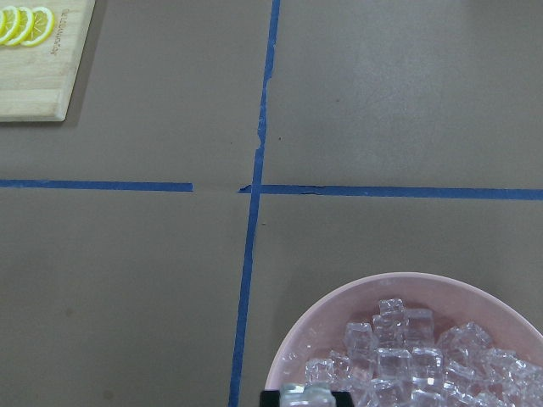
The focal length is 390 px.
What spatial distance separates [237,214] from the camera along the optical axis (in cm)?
41.5

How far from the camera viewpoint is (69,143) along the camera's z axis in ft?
1.58

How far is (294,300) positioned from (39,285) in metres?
0.29

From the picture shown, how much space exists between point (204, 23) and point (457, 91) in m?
0.31

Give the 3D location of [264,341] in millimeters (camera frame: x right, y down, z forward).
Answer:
(-8, 133, 376)

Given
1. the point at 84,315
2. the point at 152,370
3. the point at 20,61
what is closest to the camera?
the point at 152,370

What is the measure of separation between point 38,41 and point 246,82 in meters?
0.29

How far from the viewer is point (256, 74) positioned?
456 millimetres

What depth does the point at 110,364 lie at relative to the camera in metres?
0.40

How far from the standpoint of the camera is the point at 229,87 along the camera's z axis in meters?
0.46

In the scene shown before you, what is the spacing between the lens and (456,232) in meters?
0.37

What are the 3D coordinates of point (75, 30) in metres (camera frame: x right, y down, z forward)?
(-0.257, -0.223, 0.508)

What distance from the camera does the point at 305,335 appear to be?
0.972 feet

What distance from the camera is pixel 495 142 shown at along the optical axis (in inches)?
15.07

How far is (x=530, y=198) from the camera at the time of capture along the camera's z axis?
14.30 inches

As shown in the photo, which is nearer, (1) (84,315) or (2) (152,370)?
(2) (152,370)

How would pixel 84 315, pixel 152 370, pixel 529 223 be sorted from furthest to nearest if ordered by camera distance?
pixel 84 315 > pixel 152 370 > pixel 529 223

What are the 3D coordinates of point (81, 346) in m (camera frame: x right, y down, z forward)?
(-0.200, 0.151, 0.411)

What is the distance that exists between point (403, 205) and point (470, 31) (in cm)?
20.6

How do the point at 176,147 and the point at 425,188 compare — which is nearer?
the point at 425,188

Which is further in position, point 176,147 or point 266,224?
point 176,147

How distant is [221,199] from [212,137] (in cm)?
7.5

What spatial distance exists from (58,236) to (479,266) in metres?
0.45
